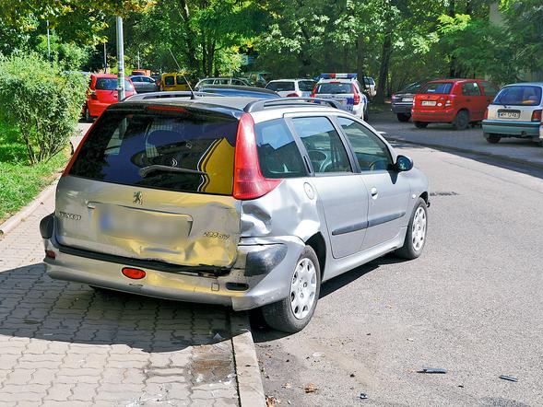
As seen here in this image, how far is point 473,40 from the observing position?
3275 centimetres

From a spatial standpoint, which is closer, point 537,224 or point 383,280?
point 383,280

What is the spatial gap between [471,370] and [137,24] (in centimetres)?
5263

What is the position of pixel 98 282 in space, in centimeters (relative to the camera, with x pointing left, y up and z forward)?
(122, -56, 548)

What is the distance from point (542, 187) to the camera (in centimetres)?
1362

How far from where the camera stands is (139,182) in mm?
5362

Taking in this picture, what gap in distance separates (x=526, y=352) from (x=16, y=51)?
1600 cm

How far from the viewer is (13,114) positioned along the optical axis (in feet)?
44.6

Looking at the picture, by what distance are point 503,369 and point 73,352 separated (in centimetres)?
276

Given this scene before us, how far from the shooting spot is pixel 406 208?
7514 millimetres

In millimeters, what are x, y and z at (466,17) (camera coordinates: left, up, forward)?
(-8548, 8163, 34002)

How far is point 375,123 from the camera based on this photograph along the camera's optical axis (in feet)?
107

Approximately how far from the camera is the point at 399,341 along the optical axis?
5.56m

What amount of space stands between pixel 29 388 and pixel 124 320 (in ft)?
4.54

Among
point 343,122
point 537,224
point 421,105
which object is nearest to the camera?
point 343,122

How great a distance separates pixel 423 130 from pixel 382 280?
855 inches

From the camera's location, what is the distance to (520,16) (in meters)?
29.2

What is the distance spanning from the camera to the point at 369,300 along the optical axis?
21.6ft

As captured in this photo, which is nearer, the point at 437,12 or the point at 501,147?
the point at 501,147

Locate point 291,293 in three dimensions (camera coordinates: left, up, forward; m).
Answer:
(-0.15, -0.65, 5.57)

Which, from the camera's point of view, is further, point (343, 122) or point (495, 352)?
point (343, 122)

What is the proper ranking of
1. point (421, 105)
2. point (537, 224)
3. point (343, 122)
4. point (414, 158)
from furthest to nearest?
1. point (421, 105)
2. point (414, 158)
3. point (537, 224)
4. point (343, 122)

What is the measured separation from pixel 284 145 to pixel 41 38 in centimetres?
3941
